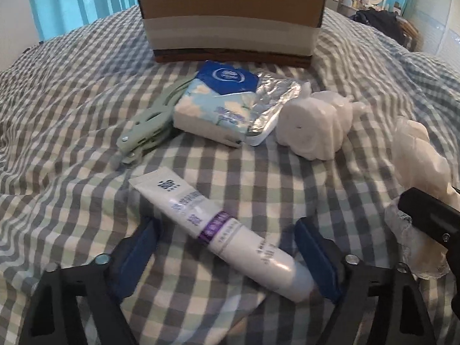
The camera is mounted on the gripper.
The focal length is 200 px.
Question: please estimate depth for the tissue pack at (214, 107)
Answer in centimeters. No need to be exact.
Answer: 13 cm or so.

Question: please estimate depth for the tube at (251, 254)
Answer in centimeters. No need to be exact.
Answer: 8 cm or so.

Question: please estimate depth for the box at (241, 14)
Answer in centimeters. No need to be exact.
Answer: 17 cm or so.

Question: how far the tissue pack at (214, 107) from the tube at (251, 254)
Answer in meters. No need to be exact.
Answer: Straight line: 0.09 m.

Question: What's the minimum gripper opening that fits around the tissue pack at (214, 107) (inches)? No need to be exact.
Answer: It's about 2 in across.

